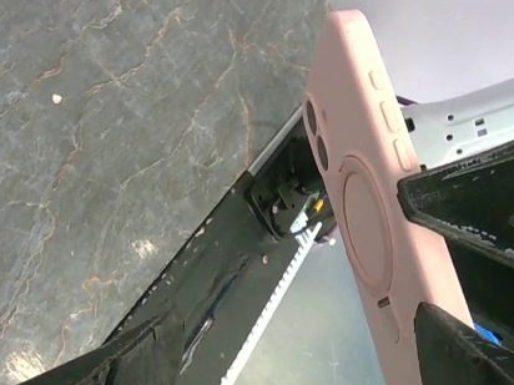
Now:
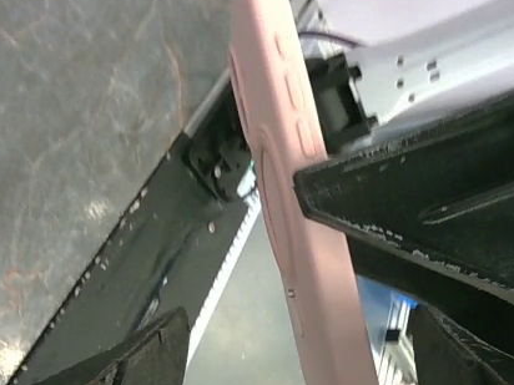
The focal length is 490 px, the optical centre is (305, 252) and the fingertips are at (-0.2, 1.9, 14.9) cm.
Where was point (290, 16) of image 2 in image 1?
[380, 59]
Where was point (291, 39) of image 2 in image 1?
[383, 76]
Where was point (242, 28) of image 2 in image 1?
[330, 70]
